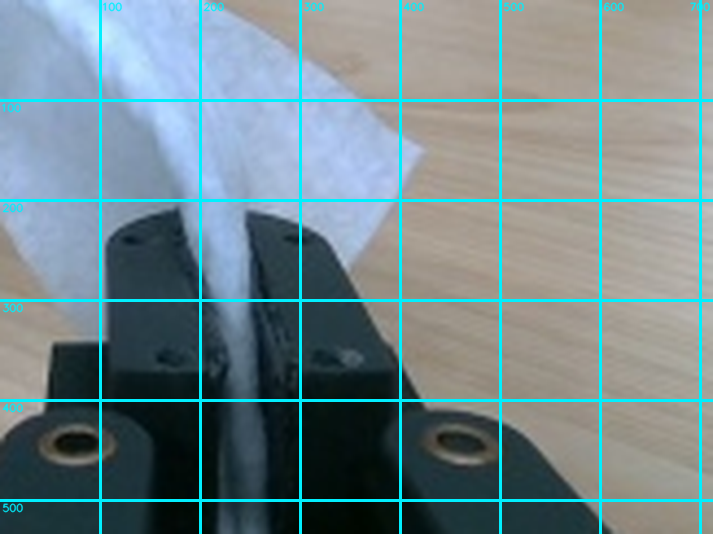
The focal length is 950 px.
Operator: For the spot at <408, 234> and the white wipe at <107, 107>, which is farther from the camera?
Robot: spot at <408, 234>
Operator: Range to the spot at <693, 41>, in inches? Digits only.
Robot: 11.0
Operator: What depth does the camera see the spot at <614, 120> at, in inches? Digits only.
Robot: 10.1
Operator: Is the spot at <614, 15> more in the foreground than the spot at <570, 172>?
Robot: Nope
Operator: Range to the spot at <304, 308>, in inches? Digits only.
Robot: 3.5
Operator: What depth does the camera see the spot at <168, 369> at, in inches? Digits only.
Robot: 3.0
